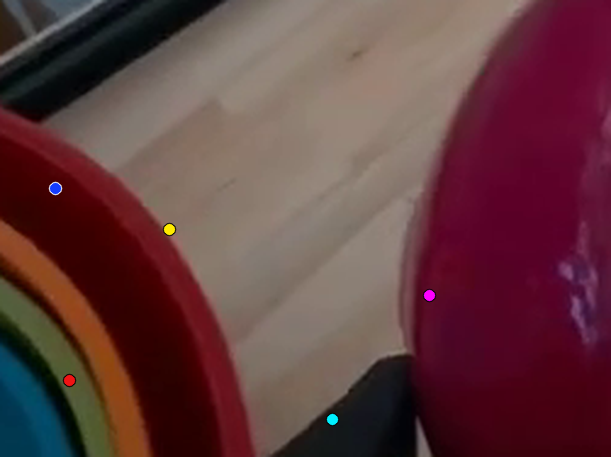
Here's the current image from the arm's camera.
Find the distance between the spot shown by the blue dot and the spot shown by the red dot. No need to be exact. roughly 5 cm
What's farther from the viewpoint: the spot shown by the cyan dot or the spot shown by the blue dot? the spot shown by the blue dot
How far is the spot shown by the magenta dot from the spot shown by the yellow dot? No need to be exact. roughly 26 cm
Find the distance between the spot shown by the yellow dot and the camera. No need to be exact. roughly 34 cm
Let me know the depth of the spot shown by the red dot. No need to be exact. roughly 22 cm
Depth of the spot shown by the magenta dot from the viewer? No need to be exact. roughly 9 cm
